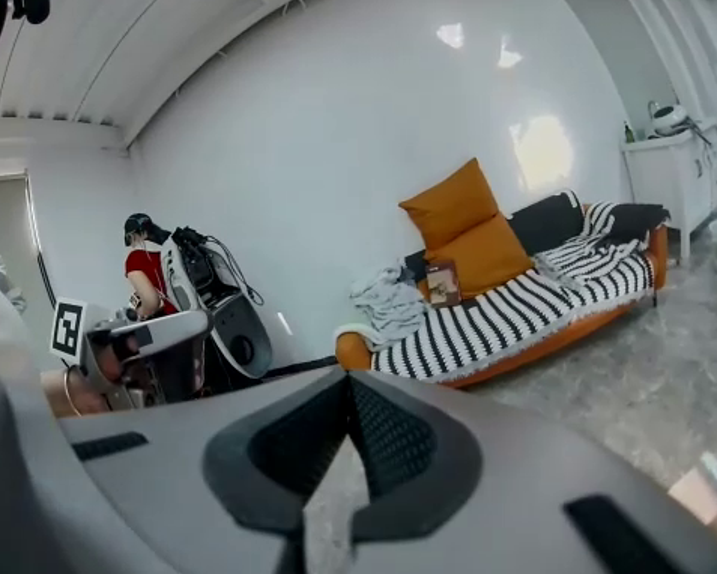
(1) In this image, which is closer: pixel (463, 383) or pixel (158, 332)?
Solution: Closer: pixel (158, 332)
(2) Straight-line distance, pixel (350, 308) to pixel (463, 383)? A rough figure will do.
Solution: Best guess: 61 cm.
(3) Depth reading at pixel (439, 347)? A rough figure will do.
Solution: Roughly 89 cm from the viewpoint.
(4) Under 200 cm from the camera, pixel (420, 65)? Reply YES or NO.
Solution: YES
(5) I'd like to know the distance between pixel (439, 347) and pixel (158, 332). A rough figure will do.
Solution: Somewhere around 91 cm.
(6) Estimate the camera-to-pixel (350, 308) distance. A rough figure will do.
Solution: 113 cm from the camera.
